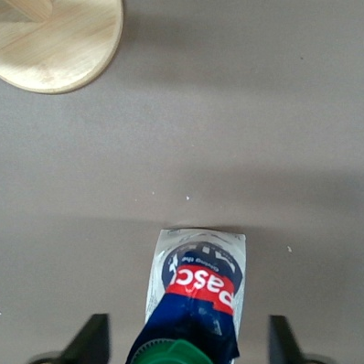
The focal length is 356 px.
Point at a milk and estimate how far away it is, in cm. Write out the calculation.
Location: (194, 316)
Opposite edges: (145, 321), (238, 347)
Size in the image = √((238 − 145)² + (347 − 321)²) = 97 px
True size ≈ 3.9 cm
Depth = focal length × true size ÷ size in the image = 356 × 3.9 ÷ 97 = 14.3 cm
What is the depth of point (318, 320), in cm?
33.3
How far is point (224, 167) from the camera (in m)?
0.307
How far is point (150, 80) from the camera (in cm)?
29.4
